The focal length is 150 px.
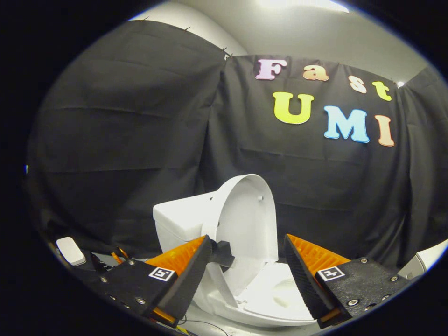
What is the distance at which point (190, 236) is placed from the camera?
0.756 ft

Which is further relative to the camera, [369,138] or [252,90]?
[252,90]

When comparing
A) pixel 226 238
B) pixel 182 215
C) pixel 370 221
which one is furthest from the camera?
pixel 370 221

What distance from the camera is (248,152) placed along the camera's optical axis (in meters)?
1.188

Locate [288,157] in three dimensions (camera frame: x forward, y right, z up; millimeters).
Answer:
(1061, 475, 90)

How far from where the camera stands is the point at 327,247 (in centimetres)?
83.5

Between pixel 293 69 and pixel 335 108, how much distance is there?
682 millimetres

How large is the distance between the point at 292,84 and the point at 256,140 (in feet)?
2.513

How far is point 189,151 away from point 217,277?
104.3cm

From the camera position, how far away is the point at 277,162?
42.90 inches

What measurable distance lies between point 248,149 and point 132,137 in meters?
0.856

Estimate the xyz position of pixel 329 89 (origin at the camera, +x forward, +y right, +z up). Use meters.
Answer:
(0.982, 0.922, 0.863)

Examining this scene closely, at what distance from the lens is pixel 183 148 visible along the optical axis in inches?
43.63

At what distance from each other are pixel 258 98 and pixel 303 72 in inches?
25.26

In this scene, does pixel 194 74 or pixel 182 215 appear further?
pixel 194 74

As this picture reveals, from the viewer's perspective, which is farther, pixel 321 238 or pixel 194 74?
pixel 194 74

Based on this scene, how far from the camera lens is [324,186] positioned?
923 millimetres

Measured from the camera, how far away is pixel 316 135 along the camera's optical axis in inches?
39.31

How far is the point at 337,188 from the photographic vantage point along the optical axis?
0.877 m

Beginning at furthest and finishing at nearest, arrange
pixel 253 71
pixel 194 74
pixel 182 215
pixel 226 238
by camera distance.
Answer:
pixel 253 71, pixel 194 74, pixel 226 238, pixel 182 215

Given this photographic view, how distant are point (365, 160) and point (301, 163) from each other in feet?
1.791

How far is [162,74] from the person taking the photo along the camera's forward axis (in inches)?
34.76

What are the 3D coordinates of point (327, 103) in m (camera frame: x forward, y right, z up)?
(0.984, 0.850, 0.660)
